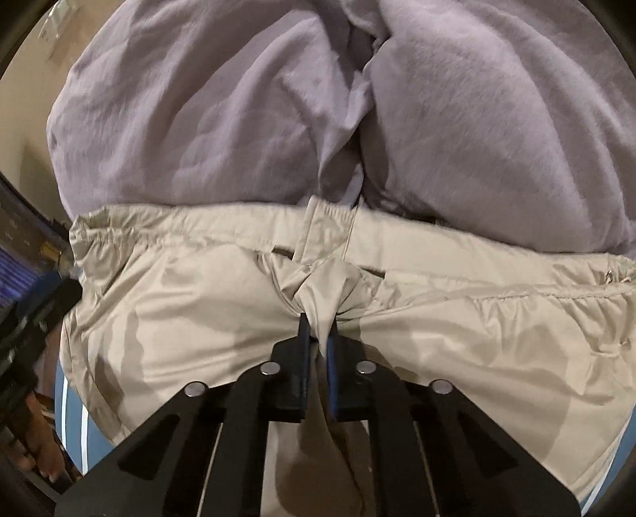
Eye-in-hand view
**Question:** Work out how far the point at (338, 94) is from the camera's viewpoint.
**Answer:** 6.4 inches

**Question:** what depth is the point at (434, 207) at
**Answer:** 7.2 inches

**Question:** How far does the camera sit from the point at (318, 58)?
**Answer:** 6.0 inches

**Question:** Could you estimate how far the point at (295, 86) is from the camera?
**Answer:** 6.9 inches

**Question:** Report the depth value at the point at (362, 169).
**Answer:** 8.7 inches

